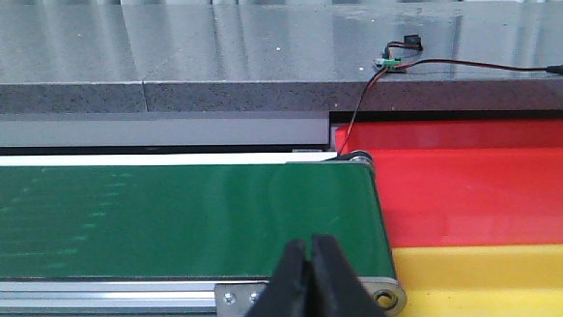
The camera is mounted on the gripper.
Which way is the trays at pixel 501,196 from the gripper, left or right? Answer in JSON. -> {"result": "right"}
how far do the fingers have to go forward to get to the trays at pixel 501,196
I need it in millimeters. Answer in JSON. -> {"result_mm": 349}
